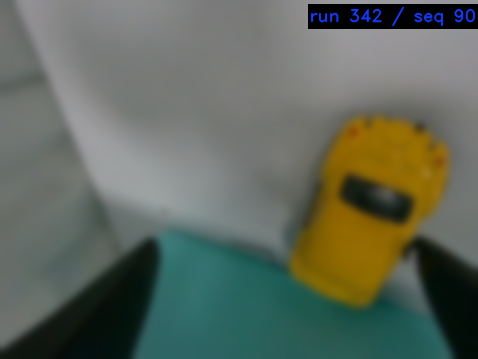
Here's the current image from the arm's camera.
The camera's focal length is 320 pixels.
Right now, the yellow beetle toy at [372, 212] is 3.5 cm from the gripper tips.
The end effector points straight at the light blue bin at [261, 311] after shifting 0.4 cm left and 8.4 cm down.
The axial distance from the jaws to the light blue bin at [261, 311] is 3.5 cm.
